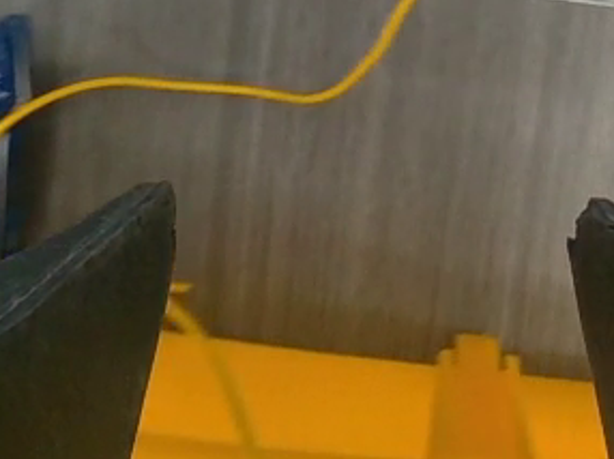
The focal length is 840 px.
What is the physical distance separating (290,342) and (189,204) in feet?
0.14

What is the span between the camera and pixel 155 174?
0.22 metres

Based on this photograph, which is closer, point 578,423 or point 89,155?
point 578,423

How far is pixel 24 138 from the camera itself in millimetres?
225

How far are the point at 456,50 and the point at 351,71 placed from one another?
0.086 ft

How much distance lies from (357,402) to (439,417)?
0.083ft

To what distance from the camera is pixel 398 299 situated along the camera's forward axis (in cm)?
21.4

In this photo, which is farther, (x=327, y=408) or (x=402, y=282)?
(x=402, y=282)

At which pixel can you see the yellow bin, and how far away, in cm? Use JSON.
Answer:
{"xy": [342, 427], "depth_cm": 16.3}

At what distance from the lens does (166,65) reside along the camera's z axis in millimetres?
213

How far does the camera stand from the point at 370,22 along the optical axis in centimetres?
20.0

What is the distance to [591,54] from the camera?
7.51 inches

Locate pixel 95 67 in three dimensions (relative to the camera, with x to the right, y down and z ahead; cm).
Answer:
(-5.4, -4.2, 21.6)

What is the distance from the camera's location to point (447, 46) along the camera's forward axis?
0.647ft

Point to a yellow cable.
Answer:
(342, 89)

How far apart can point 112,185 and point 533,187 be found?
0.11 metres

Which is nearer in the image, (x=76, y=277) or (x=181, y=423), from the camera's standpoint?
(x=76, y=277)

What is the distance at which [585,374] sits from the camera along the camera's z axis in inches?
8.22

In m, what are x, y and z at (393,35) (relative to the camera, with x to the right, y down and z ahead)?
(0.021, -0.047, 0.199)
